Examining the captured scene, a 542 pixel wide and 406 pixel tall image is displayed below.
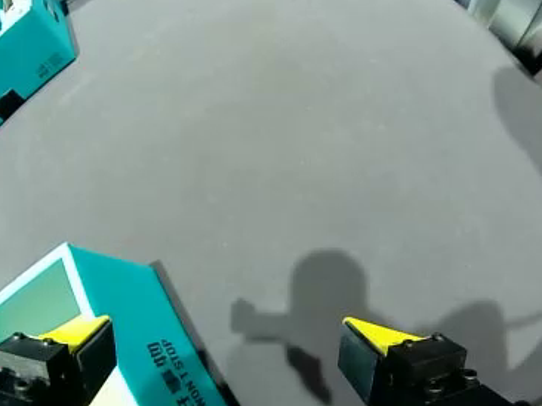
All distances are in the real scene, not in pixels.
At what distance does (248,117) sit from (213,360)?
0.267 meters

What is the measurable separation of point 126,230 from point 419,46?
453 mm

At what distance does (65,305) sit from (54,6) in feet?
1.864

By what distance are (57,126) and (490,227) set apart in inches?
23.42

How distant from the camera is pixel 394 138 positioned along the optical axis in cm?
33.1

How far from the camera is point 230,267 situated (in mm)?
305

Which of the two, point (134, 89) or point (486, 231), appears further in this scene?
point (134, 89)

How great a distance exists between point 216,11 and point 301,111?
235 mm

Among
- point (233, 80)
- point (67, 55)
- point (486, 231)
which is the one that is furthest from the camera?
point (67, 55)

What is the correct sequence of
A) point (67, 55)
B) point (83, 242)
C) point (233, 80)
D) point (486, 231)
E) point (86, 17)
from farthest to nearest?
point (86, 17)
point (67, 55)
point (233, 80)
point (83, 242)
point (486, 231)

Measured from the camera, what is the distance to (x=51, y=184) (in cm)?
35.4

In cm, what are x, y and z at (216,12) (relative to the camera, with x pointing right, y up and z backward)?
(-7.7, 29.5, -41.6)

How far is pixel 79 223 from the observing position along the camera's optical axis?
0.333 meters

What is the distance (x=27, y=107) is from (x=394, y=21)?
0.616m

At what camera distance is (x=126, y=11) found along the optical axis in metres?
0.448

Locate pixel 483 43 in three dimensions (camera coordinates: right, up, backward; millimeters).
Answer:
(345, 252, -366)

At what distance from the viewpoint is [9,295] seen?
17.0cm

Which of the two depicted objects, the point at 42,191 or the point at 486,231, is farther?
the point at 42,191

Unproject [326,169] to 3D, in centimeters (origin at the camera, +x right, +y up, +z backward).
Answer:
(5.9, 3.5, -32.7)

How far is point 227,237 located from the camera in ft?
1.032

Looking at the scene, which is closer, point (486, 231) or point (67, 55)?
point (486, 231)

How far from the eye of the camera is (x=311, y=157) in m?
0.332

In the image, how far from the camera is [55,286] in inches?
7.90
